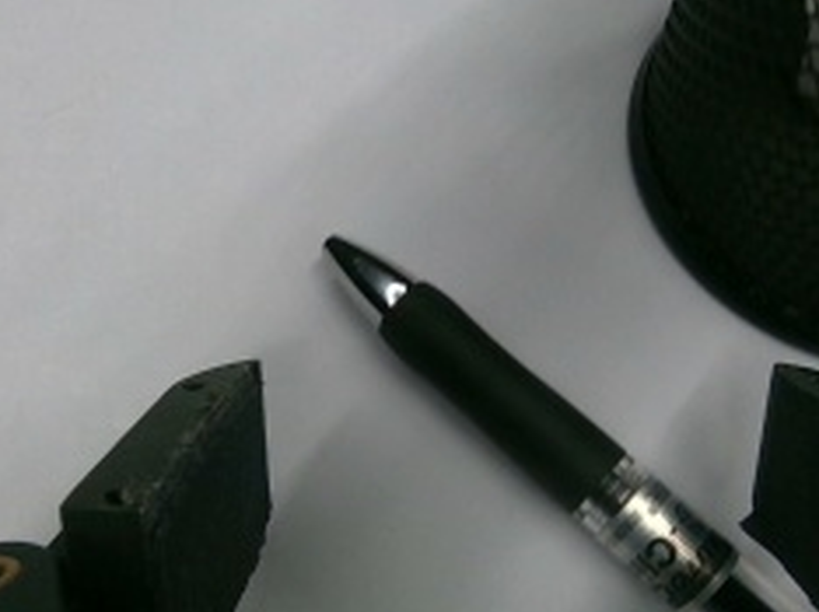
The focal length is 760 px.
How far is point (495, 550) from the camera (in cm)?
10.9
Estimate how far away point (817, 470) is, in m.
0.08
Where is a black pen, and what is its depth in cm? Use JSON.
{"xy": [656, 536], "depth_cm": 10.1}
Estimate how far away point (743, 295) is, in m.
0.12
